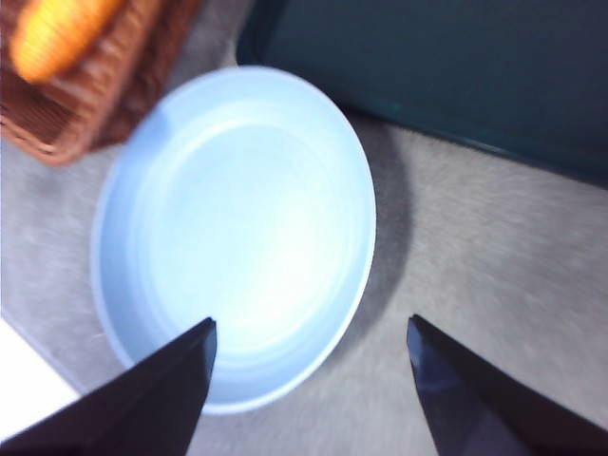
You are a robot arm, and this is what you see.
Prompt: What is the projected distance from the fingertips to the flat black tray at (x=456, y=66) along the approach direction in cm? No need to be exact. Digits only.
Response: 14

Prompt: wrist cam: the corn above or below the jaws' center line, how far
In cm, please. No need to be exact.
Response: 9 up

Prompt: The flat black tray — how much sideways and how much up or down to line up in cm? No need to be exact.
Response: 8 right, 7 up

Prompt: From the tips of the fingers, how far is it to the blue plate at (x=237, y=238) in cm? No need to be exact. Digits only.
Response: 16

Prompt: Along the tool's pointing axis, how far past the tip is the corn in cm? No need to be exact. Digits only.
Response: 25

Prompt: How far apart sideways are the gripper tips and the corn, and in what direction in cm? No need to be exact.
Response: 19 left

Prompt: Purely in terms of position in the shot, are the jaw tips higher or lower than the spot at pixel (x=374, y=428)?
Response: higher

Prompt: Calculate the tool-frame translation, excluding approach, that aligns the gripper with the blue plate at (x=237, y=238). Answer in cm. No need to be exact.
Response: 5 left, 3 down

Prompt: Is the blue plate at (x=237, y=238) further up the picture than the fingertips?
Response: yes

